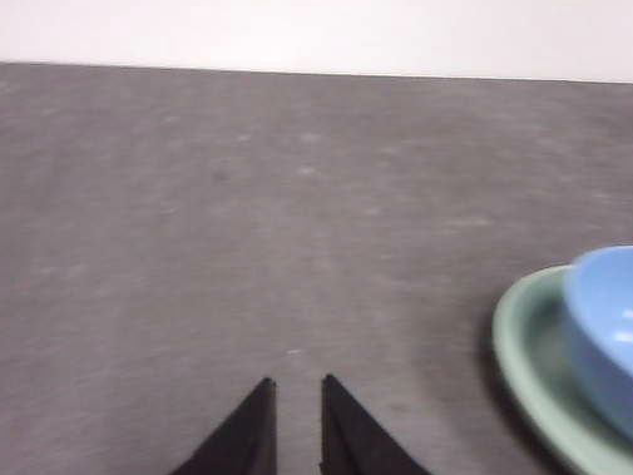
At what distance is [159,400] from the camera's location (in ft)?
0.899

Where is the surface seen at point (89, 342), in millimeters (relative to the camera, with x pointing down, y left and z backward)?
(56, 121, -300)

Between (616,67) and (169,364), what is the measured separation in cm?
78.0

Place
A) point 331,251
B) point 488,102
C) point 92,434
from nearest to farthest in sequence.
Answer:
1. point 92,434
2. point 331,251
3. point 488,102

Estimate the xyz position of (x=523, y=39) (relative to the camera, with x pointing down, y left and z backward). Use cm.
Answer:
(-25.8, -26.9, -76.5)

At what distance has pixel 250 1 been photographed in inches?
26.14

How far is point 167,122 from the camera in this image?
0.553 metres

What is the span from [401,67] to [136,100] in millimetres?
346

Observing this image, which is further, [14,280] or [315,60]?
[315,60]

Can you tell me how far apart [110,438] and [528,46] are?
72.4cm

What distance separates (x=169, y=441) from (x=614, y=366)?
198 mm

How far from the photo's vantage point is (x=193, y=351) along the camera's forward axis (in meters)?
0.304

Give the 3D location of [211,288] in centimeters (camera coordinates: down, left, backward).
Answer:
(3.2, 6.5, -35.0)

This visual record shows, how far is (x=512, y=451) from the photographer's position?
274mm

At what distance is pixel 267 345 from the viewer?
314 mm

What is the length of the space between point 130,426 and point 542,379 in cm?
21.8

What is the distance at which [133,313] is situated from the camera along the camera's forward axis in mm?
323

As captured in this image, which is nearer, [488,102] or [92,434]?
[92,434]

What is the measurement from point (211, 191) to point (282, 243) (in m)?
0.089

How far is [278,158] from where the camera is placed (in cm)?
51.5

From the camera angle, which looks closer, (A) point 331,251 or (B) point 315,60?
(A) point 331,251

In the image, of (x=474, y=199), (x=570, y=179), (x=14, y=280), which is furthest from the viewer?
(x=570, y=179)

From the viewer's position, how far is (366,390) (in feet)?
0.965
